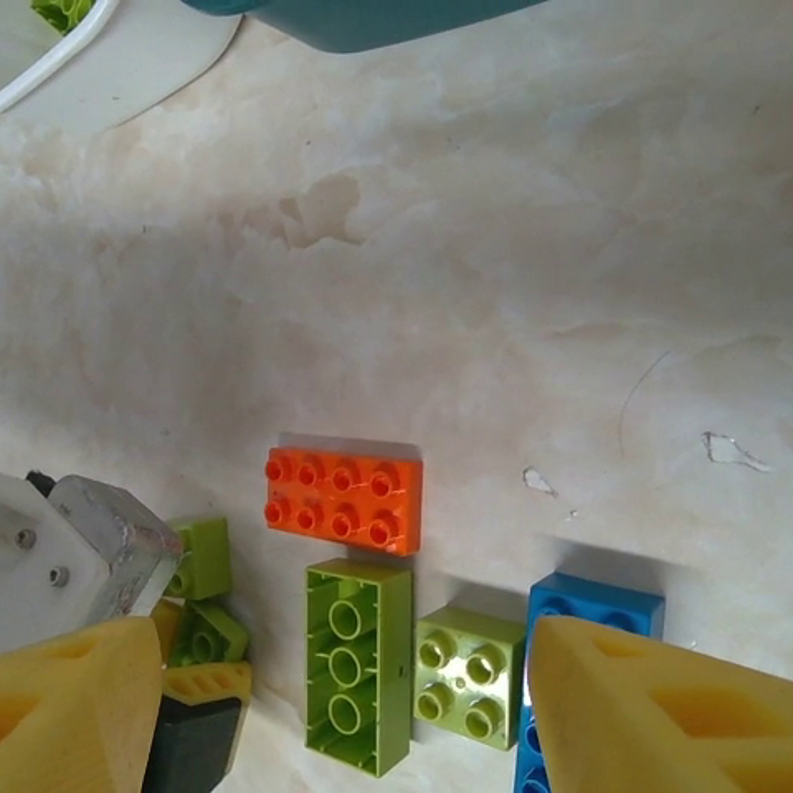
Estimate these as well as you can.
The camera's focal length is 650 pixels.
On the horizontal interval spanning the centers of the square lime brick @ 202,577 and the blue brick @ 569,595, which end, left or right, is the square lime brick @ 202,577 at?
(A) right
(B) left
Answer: B
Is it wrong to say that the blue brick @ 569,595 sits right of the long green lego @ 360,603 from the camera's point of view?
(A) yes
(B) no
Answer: B
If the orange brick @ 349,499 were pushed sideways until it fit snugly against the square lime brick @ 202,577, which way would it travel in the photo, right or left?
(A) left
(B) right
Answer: A
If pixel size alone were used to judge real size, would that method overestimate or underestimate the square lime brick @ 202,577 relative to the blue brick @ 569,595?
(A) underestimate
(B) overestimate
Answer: A
